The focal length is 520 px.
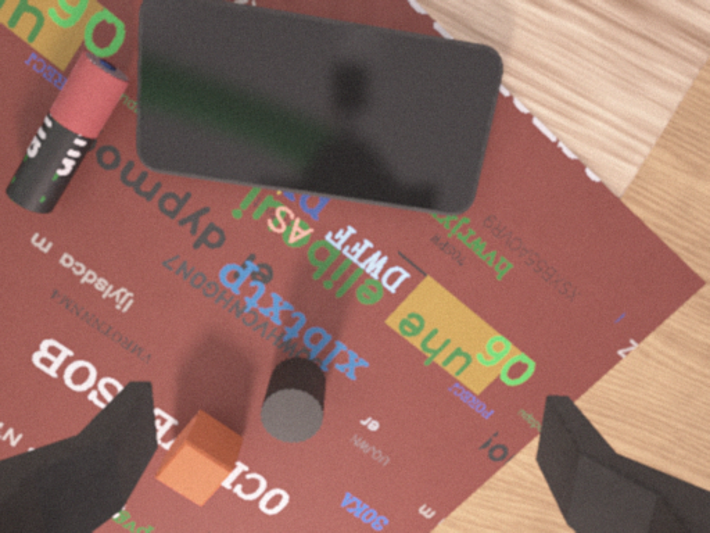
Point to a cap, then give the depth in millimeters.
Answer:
[294, 400], 225 millimeters

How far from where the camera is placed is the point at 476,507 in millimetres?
1063

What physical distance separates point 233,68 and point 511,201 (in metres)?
0.127

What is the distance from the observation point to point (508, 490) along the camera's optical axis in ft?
3.448

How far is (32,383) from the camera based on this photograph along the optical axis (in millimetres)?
253

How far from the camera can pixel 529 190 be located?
226 millimetres

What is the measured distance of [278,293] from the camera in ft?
0.788

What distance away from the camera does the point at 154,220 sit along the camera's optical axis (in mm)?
229

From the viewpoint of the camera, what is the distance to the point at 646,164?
85.0cm

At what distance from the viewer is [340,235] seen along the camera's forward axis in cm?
23.2

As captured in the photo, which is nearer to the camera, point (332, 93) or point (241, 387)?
point (332, 93)

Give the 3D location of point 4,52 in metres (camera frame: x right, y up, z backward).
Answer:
(-0.138, 0.085, -0.207)

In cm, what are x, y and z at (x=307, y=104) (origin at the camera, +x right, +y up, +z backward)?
(-1.9, 6.4, -20.6)

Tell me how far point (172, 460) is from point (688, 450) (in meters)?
1.111

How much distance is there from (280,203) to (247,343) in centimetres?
7.0

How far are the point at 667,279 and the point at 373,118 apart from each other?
153mm

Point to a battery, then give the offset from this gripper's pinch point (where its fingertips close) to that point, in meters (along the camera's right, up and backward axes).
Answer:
(67, 133), offset (-0.108, 0.086, -0.081)

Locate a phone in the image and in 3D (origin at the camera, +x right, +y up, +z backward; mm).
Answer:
(314,104), at (-16, 64, -206)

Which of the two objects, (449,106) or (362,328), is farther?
(362,328)

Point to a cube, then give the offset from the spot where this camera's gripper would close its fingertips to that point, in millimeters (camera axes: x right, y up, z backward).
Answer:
[200,458], offset (-68, -51, -117)

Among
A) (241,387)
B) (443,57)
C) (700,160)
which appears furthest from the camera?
(700,160)
